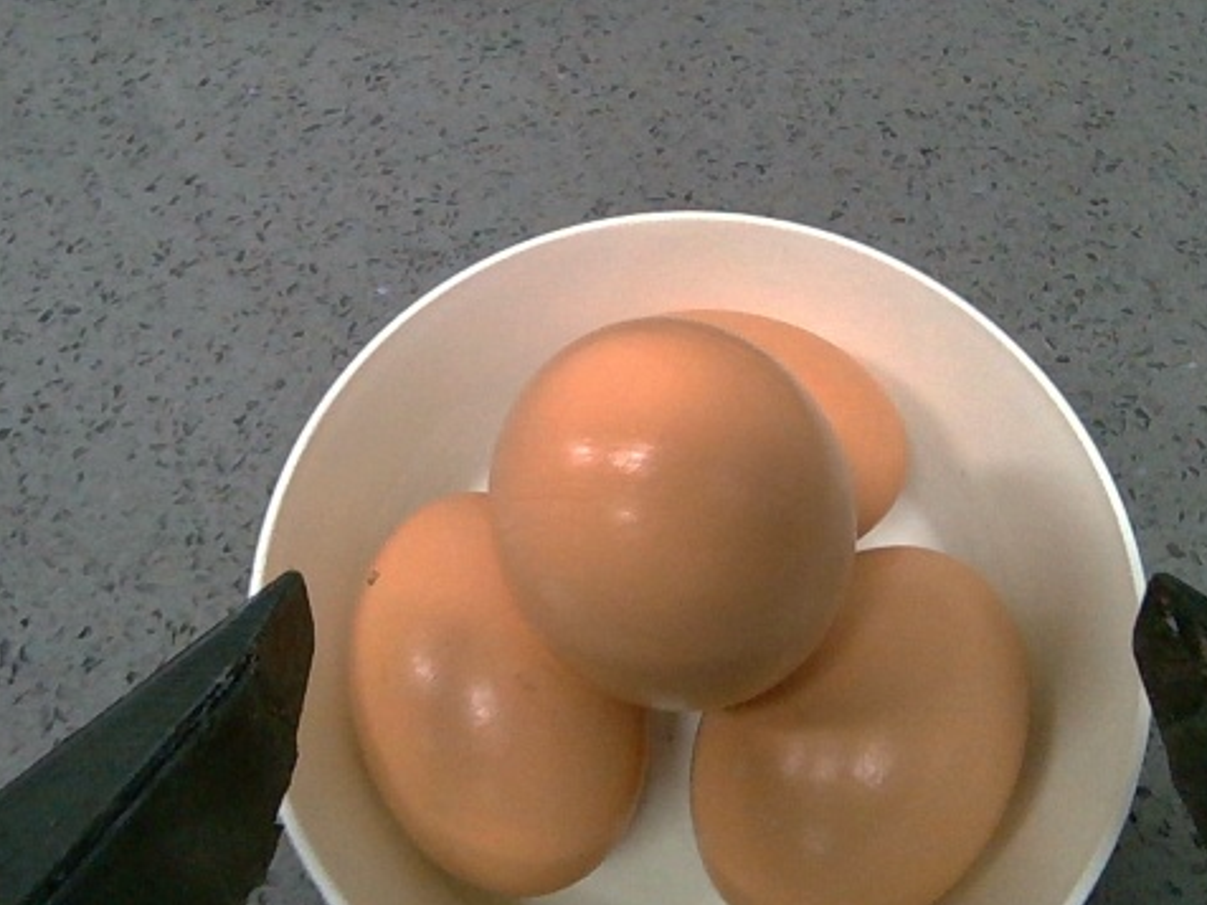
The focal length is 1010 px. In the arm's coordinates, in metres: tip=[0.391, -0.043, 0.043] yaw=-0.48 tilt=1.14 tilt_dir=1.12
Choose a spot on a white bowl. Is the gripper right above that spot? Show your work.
White bowl: at (1013, 490)
Where the gripper would land: (701, 630)
Gap right in the image ≈ 0.046 m
Gap up in the image ≈ 0.032 m
Image right, in the arm's axes = (cos(yaw), sin(yaw)) = (cos(-0.48), sin(-0.48)) = (0.887, -0.462)
Image up, in the arm's axes = (-sin(yaw), cos(yaw)) = (0.462, 0.887)
Move = gap right · image right + gap up · image up = 0.046 · (0.887, -0.462) + 0.032 · (0.462, 0.887) = (0.056, 0.007) m
Target = tip + move = (0.391, -0.043) + (0.056, 0.007) = (0.447, -0.036) m
Distance to move = √(0.056² + 0.007²) = 0.056 m
Lined up (within 0.02 m)? 0.056 ≥ 0.02, so no
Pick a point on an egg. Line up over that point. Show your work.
Egg: at (850, 792)
Where the gripper would land: (701, 630)
Gap right in the image ≈ 0.018 m
Gap up in the image ≈ -0.010 m
Image right, in the arm's axes = (cos(yaw), sin(yaw)) = (cos(-0.48), sin(-0.48)) = (0.887, -0.462)
Image up, in the arm's axes = (-sin(yaw), cos(yaw)) = (0.462, 0.887)
Move = gap right · image right + gap up · image up = 0.018 · (0.887, -0.462) + (-0.010) · (0.462, 0.887) = (0.011, -0.017) m
Target = tip + move = (0.391, -0.043) + (0.011, -0.017) = (0.402, -0.060) m
Distance to move = √(0.011² + (-0.017)²) = 0.02025 m
Lined up to begin with (within 0.02 m)? 0.02025 ≥ 0.02, so no
